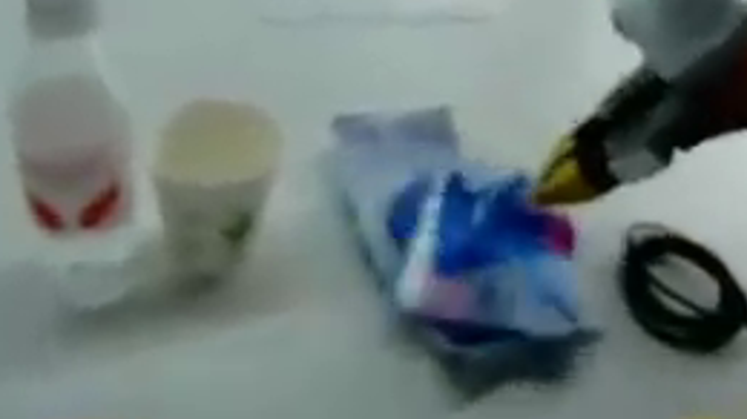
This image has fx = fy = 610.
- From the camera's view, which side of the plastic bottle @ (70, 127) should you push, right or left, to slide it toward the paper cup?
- Left.
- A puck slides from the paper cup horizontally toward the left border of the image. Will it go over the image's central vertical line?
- No.
